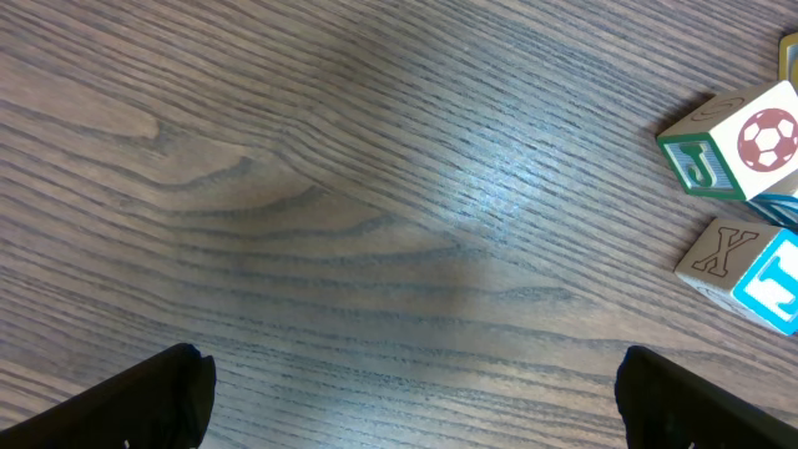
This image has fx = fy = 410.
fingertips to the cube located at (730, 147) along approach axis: 6.4 cm
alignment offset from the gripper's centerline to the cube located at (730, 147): Right 11.3 cm; up 3.6 cm
